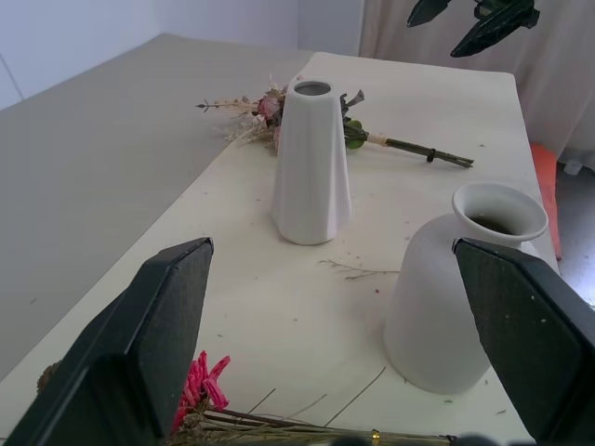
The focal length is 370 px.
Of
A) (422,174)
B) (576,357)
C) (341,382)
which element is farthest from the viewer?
(422,174)

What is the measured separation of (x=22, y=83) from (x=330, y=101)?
61.0 cm

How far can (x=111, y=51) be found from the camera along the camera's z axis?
776 millimetres

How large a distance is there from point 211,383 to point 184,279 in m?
0.161

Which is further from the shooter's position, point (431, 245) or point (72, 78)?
point (72, 78)

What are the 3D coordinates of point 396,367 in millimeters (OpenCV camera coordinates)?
(69, 101, 258)

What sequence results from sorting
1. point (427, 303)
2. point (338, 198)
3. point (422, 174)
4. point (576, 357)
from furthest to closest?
point (422, 174) > point (338, 198) > point (427, 303) > point (576, 357)

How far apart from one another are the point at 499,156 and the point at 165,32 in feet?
2.764

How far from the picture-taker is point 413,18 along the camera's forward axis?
39.5 centimetres

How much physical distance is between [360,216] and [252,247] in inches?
4.73

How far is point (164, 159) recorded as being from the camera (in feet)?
1.569

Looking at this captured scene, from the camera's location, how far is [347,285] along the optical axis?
1.057 feet

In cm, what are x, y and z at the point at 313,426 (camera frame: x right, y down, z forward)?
(0.9, 12.6, 22.8)

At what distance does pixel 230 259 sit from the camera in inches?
13.63

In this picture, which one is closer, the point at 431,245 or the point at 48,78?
the point at 431,245

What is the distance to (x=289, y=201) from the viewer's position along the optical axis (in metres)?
0.327

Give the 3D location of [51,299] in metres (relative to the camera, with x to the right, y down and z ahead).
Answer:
(-0.216, 0.064, 0.313)

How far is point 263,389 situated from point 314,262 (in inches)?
4.96

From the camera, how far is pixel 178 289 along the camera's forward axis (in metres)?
0.076

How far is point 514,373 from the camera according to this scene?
0.076m

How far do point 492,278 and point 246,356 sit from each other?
0.733 ft

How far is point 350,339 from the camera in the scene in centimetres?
28.2
